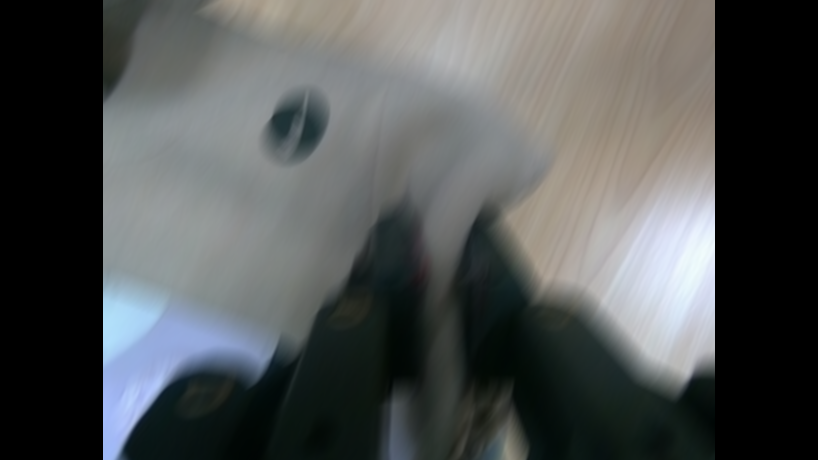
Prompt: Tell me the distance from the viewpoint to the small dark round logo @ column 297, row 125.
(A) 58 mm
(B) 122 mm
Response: (B)

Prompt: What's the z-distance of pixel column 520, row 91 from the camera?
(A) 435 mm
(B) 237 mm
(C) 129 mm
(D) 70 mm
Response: (B)

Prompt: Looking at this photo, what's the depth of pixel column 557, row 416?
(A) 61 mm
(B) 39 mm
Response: (A)

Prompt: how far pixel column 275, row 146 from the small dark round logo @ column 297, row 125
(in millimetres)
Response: 9 mm

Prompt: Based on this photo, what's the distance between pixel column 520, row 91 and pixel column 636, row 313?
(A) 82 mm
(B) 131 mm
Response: (B)

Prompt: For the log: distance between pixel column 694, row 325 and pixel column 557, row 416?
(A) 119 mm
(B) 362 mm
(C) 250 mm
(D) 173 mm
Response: (D)

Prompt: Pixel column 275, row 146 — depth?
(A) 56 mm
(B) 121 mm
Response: (B)

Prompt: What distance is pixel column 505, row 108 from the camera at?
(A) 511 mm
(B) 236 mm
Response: (B)

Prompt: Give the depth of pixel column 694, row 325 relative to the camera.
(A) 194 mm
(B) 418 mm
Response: (A)

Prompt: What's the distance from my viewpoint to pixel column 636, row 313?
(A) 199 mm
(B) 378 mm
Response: (A)

